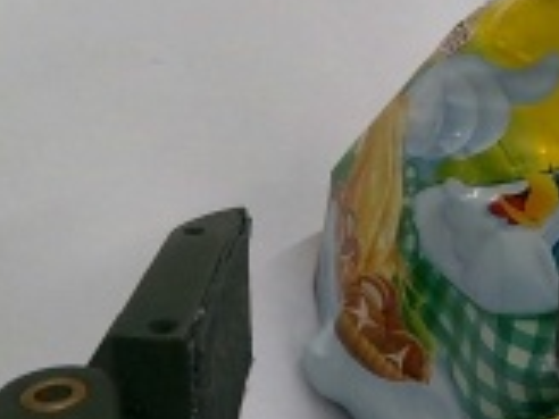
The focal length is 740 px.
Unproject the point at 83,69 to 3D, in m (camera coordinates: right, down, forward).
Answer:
(-0.059, -0.042, 0.234)

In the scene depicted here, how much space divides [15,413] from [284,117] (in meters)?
0.18

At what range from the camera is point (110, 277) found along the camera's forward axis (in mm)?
199

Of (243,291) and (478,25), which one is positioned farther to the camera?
(478,25)

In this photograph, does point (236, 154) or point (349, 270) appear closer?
point (349, 270)

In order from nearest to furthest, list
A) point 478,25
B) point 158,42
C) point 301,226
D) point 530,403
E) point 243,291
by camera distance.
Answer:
point 243,291, point 530,403, point 478,25, point 301,226, point 158,42

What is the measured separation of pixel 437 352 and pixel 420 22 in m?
0.17

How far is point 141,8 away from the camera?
10.02 inches

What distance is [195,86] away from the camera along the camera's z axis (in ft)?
0.80

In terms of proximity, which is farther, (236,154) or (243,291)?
(236,154)

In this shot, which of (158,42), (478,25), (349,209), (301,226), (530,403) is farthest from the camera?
(158,42)

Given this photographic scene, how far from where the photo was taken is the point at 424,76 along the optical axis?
0.545ft

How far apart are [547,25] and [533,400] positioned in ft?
0.24

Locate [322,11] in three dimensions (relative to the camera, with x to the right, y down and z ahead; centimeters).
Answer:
(1.6, -7.3, 27.9)

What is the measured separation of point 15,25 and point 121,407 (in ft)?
0.63

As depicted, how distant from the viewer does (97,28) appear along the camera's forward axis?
9.62 inches

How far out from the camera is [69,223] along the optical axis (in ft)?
0.67

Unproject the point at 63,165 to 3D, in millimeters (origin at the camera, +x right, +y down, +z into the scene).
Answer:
(-60, -12, 214)

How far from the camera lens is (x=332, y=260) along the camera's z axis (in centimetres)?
18.6

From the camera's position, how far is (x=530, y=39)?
14.7cm

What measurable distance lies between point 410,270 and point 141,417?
0.295ft

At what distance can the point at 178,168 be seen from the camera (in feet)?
0.73
